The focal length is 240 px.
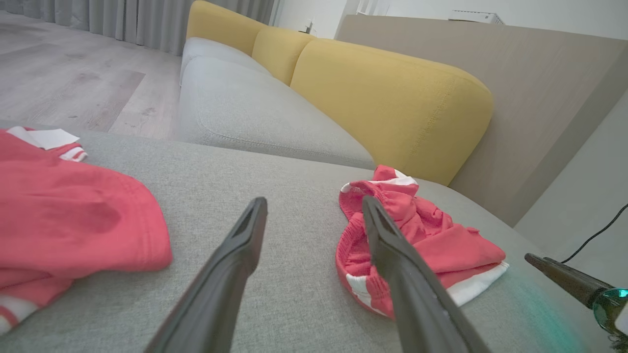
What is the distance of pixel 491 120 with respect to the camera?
2.709ft

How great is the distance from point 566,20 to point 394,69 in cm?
74.2

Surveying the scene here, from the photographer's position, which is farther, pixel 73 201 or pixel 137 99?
pixel 137 99

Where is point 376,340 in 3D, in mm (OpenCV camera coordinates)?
(47, 118, 181)

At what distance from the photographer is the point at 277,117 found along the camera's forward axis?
67.5cm

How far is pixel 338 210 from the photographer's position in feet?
1.022

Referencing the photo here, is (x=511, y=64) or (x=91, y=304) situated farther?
(x=511, y=64)

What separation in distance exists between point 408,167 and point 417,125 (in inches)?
5.18

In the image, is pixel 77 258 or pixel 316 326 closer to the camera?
pixel 77 258

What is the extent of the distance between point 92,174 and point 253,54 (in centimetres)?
260.1

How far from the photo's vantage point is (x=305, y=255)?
0.224 metres

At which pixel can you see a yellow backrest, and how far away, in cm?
(392, 98), 81.4 cm

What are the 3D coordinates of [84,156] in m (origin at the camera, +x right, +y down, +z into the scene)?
(-0.216, -0.029, 0.216)

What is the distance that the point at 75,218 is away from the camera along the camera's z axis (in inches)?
5.78

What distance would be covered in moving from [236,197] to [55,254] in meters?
0.153

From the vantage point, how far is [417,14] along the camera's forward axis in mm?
1475

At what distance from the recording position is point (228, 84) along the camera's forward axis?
32.34 inches

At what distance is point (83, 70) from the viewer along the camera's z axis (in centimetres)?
145.3
